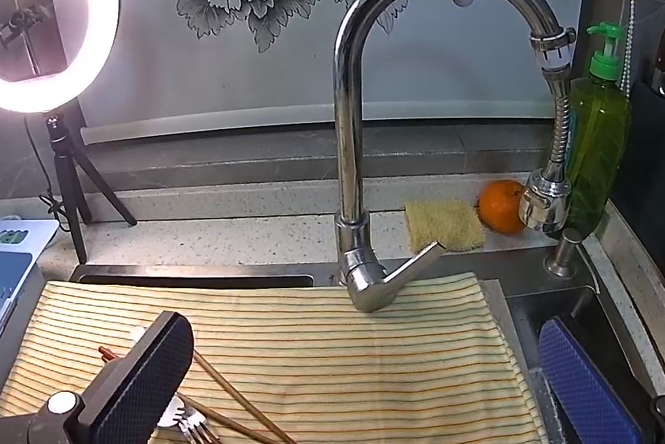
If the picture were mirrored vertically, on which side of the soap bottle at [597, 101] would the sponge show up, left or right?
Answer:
Left
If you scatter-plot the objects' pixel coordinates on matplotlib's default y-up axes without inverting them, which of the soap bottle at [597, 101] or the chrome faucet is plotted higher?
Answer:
The chrome faucet
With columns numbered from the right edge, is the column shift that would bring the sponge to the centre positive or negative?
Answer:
Positive
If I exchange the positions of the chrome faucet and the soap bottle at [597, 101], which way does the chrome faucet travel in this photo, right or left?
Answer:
Right
